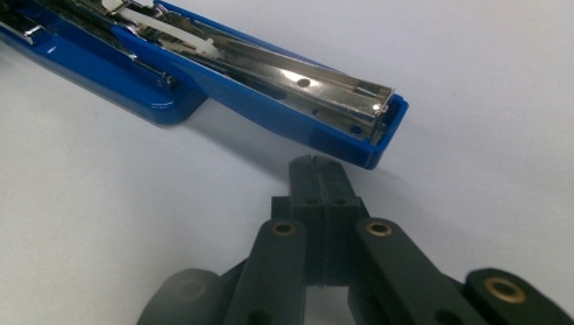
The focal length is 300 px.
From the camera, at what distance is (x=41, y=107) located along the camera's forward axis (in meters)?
0.136

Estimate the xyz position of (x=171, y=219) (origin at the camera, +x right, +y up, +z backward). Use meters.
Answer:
(-0.043, -0.021, -0.110)

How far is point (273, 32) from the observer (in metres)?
0.166

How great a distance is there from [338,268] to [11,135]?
0.149 metres

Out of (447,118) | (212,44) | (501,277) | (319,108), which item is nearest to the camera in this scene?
(501,277)

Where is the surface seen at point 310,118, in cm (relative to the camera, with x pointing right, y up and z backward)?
(0.7, 1.4, -9.1)

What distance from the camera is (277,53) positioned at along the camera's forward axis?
104 millimetres

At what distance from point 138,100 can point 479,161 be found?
148 mm

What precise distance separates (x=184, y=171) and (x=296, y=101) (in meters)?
0.056

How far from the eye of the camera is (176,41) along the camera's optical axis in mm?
113

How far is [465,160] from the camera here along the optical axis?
12.4cm

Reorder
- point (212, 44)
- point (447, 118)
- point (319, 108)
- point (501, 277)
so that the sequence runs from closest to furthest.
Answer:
point (501, 277)
point (319, 108)
point (212, 44)
point (447, 118)

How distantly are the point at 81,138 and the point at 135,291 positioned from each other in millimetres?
73

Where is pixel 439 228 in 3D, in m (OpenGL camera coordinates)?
(0.056, -0.024, -0.109)

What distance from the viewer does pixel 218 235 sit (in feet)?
0.351

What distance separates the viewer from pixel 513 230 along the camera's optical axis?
10.9 cm

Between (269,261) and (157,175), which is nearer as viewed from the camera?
(269,261)

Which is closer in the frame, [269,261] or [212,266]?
[269,261]

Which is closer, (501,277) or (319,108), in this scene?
(501,277)

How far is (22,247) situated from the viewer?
0.103 m

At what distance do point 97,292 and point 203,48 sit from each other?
9.2 centimetres

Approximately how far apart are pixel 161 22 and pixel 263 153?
6.6cm

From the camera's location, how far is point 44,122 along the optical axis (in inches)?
5.19
